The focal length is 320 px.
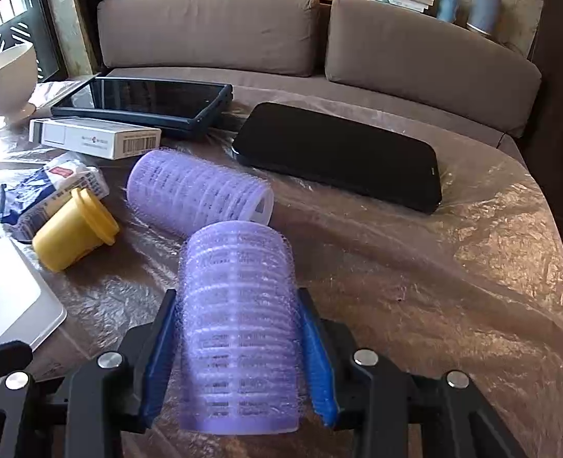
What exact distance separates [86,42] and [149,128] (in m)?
1.351

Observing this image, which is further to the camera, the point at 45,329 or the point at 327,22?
the point at 327,22

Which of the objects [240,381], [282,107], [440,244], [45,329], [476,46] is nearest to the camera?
[240,381]

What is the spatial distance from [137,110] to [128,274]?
13.1 cm

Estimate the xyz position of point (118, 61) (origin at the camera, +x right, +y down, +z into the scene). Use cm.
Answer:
(-70.8, -75.7, 114.6)

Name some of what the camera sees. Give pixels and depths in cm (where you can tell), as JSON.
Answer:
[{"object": "yellow cup", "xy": [75, 229], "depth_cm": 13.1}, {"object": "lilac mesh hair roller", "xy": [239, 336]}]

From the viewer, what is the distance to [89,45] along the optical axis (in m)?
1.054

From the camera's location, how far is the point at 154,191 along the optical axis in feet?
0.476

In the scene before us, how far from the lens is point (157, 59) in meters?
1.126

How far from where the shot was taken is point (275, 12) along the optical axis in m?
0.952

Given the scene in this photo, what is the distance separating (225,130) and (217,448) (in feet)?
0.653

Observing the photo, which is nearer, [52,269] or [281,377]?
[281,377]

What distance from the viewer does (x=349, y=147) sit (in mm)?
210

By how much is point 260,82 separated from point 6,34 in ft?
3.748

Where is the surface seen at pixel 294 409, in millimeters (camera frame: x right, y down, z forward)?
(5, 49, 77)

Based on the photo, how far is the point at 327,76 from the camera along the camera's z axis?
44.78 inches

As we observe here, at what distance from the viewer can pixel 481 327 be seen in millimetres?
145

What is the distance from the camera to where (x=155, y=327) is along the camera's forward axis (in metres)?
0.083
